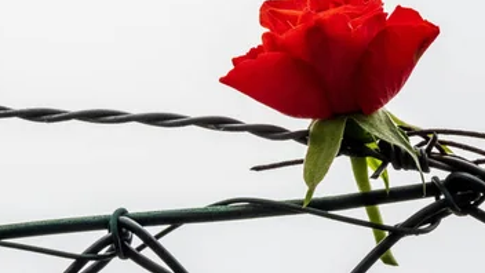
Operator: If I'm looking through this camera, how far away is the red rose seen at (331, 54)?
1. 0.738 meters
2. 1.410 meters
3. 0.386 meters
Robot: 3. 0.386 meters
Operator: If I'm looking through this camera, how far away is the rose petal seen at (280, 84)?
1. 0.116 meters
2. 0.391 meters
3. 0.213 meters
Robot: 2. 0.391 meters
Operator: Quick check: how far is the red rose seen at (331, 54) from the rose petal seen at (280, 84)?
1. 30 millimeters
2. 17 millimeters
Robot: 2. 17 millimeters
